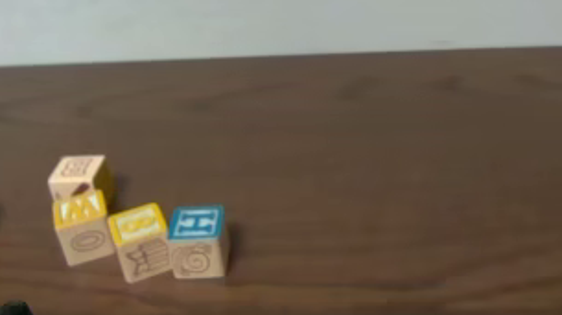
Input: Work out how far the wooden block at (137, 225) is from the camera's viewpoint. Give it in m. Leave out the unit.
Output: 0.342
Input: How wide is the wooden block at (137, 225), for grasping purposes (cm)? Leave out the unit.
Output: 2.8
